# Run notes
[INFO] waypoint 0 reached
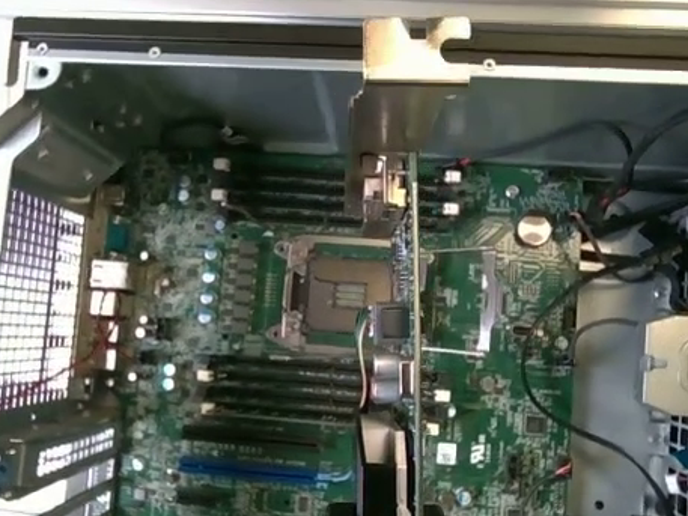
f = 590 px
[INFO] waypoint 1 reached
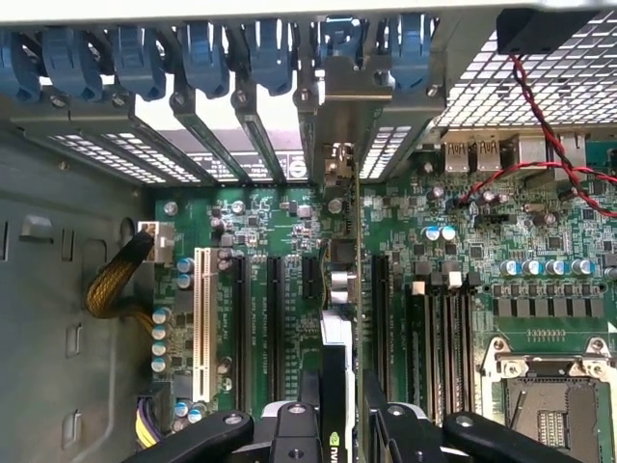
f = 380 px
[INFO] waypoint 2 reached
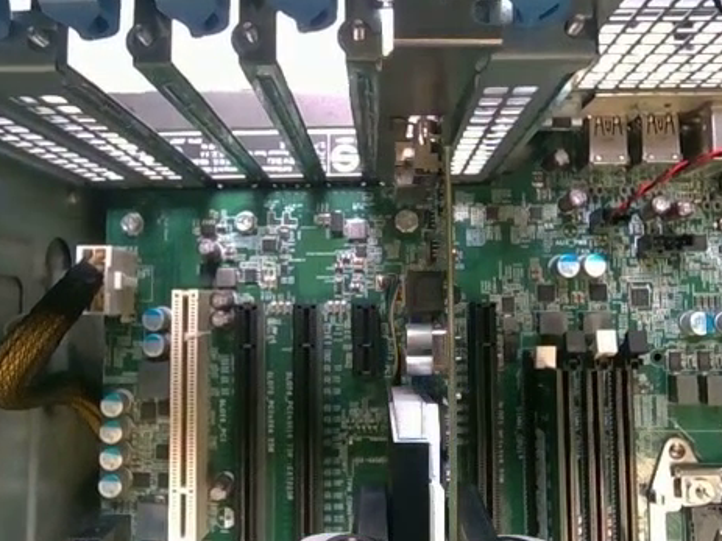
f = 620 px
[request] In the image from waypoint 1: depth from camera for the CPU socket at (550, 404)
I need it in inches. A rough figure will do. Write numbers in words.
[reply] Eight inches
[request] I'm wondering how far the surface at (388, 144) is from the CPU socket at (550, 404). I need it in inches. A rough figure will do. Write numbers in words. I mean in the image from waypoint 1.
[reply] Seven inches
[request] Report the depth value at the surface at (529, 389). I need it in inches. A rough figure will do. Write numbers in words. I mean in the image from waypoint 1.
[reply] Eight inches
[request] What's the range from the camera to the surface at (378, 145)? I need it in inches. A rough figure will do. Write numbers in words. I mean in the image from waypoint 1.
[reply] Six inches
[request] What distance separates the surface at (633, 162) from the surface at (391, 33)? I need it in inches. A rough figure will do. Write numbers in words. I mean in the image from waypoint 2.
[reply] Five inches
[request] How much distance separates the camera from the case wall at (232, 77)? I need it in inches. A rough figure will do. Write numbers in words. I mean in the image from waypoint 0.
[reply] Ten inches
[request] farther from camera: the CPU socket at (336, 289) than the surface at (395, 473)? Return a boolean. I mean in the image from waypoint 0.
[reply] True
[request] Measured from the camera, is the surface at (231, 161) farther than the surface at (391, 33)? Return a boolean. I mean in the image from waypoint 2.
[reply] True
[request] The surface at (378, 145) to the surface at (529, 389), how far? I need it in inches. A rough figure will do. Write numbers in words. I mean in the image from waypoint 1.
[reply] Seven inches
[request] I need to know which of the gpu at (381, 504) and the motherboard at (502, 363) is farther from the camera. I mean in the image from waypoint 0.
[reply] The motherboard
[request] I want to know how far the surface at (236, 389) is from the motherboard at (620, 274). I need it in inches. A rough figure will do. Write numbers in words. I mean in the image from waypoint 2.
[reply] Six inches
